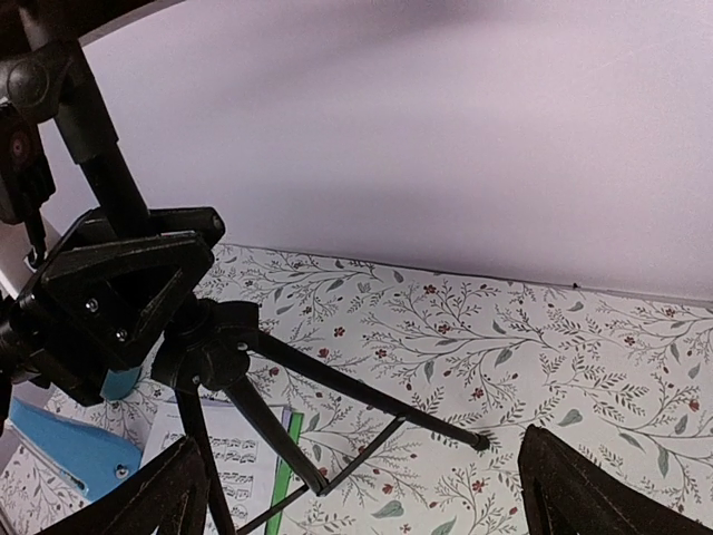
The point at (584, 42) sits 289 millimetres from the camera.
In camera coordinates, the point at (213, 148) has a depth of 584 millimetres.
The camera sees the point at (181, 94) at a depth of 523 millimetres.
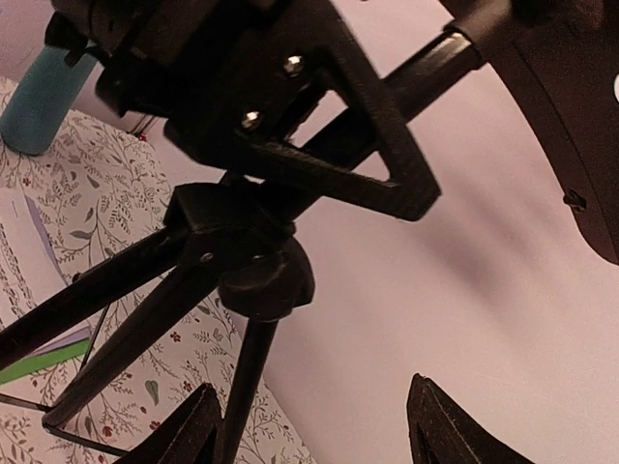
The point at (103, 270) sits 95 millimetres from the camera.
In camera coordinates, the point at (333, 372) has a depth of 470 millimetres.
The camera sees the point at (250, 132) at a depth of 94 millimetres.
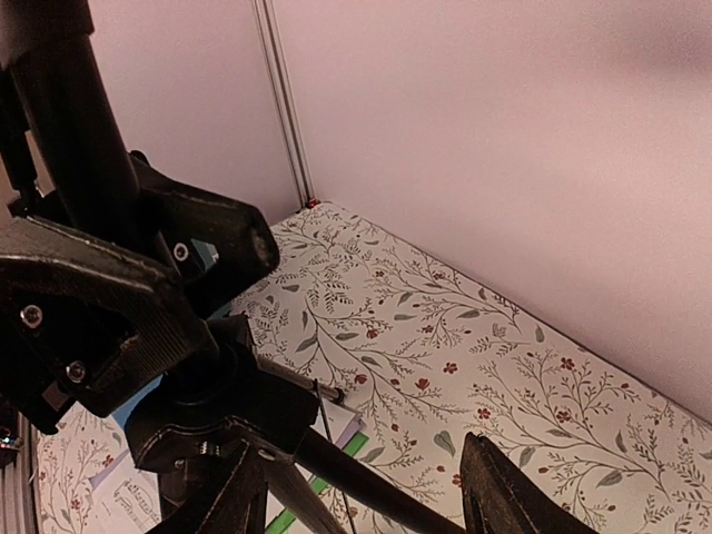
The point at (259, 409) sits 101 millimetres from the camera.
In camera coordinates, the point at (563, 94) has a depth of 311 millimetres.
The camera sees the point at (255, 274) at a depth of 81 millimetres.
